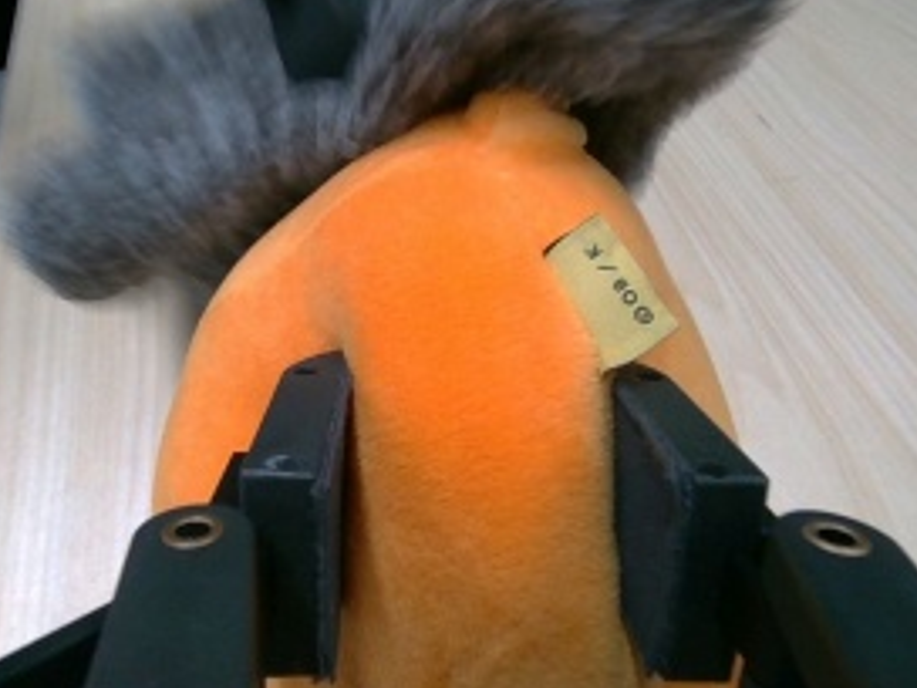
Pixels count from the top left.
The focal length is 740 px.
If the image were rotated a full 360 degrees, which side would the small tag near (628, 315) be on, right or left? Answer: right
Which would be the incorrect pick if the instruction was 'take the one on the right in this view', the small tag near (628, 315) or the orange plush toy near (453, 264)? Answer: the orange plush toy
